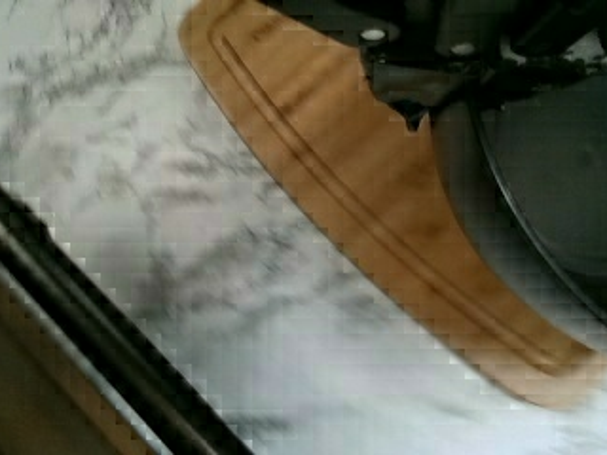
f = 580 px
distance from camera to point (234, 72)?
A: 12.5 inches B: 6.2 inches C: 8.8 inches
A
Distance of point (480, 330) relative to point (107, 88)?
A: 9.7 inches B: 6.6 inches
A
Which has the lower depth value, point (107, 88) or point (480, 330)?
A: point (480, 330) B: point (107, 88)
A
